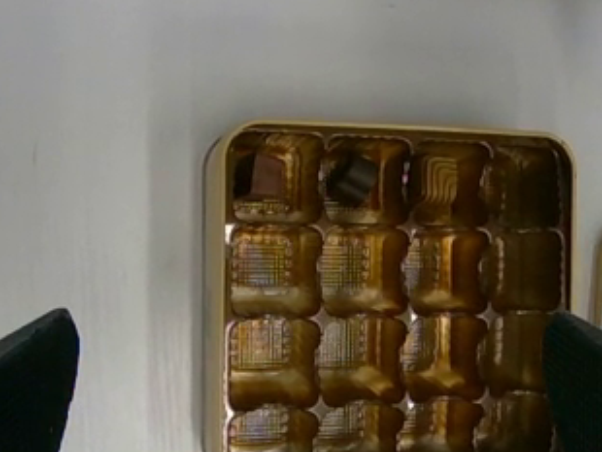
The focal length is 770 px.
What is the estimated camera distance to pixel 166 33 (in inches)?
15.18

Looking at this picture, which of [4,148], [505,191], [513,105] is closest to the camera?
[4,148]

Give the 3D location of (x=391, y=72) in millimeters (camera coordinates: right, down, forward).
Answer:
(49, -83, 414)

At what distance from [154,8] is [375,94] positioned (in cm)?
12.3

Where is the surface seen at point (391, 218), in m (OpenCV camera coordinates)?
(0.047, -0.004, 0.395)

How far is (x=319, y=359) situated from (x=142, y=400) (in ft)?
0.299

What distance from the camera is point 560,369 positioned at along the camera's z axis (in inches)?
5.45

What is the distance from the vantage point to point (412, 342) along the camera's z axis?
15.75 inches

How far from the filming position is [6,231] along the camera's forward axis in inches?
14.50

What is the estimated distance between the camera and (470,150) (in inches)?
15.04

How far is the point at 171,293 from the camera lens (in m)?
0.387

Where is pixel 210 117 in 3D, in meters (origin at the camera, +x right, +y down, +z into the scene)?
(-0.046, -0.055, 0.391)

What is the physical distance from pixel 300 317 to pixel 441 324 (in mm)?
77

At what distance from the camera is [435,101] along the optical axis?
42.1cm

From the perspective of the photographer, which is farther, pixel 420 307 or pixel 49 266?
pixel 420 307

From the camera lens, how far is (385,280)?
397 millimetres

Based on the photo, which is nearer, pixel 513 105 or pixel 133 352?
pixel 133 352

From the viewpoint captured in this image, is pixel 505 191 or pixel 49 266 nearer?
pixel 49 266

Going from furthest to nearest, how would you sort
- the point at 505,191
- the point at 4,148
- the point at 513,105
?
the point at 513,105 → the point at 505,191 → the point at 4,148

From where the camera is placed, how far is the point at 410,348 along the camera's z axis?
0.400 m

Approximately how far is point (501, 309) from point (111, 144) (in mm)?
219

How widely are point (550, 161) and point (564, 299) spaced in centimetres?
7.1

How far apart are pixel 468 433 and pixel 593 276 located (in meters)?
0.127
